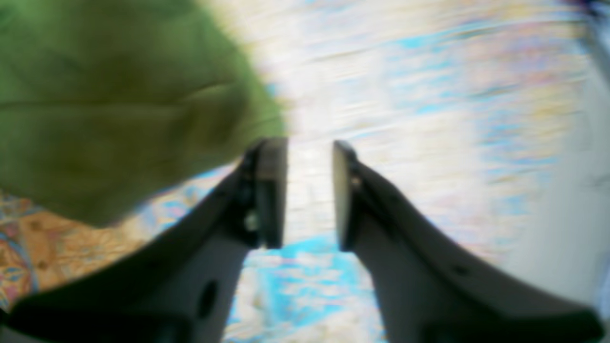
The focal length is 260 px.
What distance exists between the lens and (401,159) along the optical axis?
0.920 feet

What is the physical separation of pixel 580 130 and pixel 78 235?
23.11 inches

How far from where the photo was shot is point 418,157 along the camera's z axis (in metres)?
0.285

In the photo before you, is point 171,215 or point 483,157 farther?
point 483,157

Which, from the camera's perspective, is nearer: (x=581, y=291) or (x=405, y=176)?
(x=405, y=176)

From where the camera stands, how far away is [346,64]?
0.261 m

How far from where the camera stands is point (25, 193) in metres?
0.200

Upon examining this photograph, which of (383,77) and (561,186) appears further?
(561,186)

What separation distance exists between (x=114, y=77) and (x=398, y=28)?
267 mm

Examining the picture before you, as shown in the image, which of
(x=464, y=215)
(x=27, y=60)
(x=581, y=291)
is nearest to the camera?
(x=27, y=60)

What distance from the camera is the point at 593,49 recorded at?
1.144ft

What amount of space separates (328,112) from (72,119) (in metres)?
0.205

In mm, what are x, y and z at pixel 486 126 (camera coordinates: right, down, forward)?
(215, -54, 308)

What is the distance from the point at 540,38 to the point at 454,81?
0.147m

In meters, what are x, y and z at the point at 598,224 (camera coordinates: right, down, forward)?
(0.426, 0.075, 0.371)

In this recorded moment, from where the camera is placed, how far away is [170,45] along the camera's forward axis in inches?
8.55

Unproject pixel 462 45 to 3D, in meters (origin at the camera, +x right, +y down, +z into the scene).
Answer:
(0.179, -0.144, 0.295)

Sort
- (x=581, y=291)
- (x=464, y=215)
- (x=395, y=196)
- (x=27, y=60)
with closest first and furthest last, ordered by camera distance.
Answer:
(x=395, y=196) → (x=27, y=60) → (x=464, y=215) → (x=581, y=291)

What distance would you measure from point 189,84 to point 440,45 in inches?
10.40

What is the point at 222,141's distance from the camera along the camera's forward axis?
0.211 meters

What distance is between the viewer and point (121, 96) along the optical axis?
0.648ft

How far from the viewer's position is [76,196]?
0.204 meters

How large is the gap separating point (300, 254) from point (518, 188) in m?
0.287
